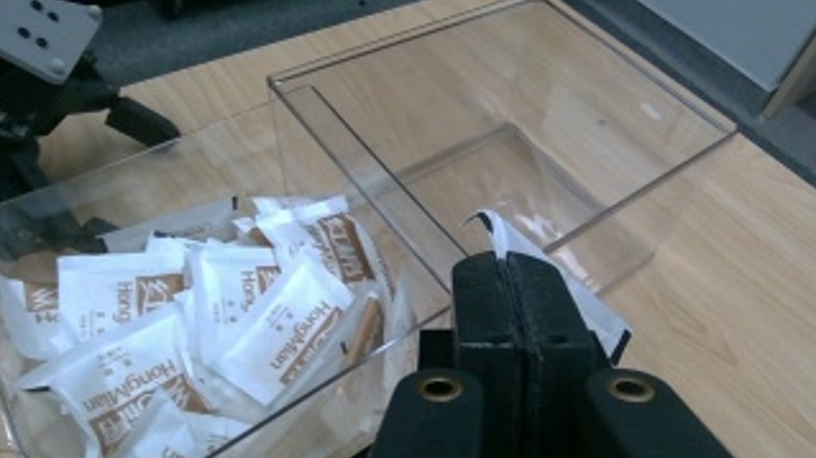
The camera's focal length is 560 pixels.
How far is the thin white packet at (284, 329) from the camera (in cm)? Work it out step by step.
Actual size ≈ 6.4 cm
Edges: (236, 385), (331, 277)
Size in the image = √((331 − 236)² + (385 − 277)²) = 144 px
Depth = focal length × actual size / size in the image = 560 × 6.4 / 144 = 24.9 cm
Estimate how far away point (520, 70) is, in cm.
39.9
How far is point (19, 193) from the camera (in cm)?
27.4
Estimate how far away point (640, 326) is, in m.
0.344
